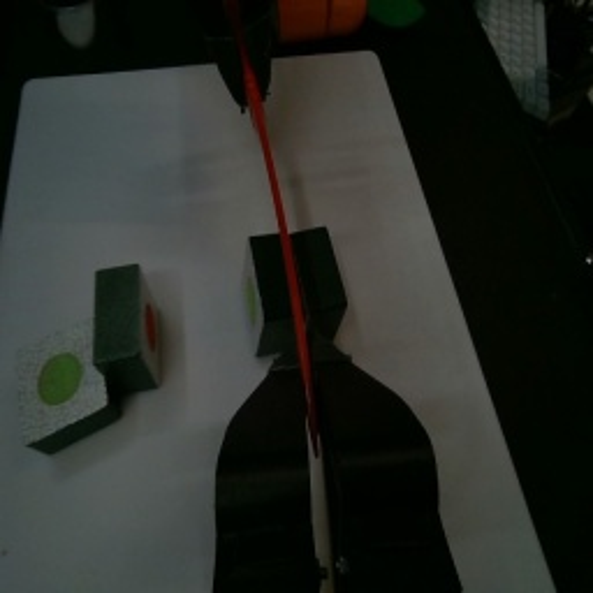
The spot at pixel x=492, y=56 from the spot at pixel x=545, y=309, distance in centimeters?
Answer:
16.6cm
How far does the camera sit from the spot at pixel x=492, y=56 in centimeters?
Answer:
27.8cm
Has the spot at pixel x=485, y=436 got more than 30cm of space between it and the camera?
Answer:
Nope
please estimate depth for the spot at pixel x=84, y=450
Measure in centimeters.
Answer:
16.4cm
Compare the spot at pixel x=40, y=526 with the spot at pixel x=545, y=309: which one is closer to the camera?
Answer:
The spot at pixel x=40, y=526
